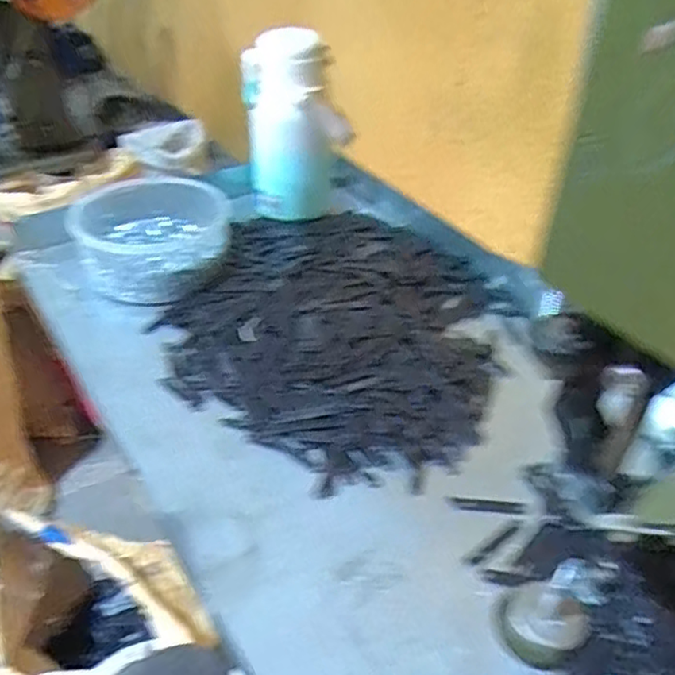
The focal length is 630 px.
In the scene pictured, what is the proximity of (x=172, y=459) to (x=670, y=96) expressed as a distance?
394 mm

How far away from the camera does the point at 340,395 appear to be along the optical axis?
0.500m

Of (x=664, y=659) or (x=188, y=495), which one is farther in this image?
(x=188, y=495)

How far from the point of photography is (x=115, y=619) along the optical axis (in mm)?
1221

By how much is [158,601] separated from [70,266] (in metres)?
0.672

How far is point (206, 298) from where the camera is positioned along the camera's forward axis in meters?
0.613

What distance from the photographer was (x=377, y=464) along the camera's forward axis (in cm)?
46.2

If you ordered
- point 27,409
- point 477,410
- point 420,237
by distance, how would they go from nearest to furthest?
point 477,410, point 420,237, point 27,409

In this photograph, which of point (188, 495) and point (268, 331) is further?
point (268, 331)

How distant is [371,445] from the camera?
472 millimetres

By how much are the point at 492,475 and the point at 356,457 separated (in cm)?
9.9

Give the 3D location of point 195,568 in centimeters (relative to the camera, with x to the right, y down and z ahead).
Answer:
(-8.9, 14.5, 39.6)

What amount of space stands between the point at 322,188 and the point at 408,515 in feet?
1.562

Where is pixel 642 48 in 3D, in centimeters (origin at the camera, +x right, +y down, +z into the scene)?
(8.2, -7.8, 17.1)

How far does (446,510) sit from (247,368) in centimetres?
20.1

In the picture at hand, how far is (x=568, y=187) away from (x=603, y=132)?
22 mm

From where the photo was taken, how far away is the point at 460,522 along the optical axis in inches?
16.83

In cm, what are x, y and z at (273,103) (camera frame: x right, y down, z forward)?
(-7.0, -25.5, 68.9)

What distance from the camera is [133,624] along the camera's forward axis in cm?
122.7

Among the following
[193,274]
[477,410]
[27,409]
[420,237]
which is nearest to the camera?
[477,410]

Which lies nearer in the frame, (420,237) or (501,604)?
(501,604)

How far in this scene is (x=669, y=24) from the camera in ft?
0.543

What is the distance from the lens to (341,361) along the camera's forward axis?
1.720 ft
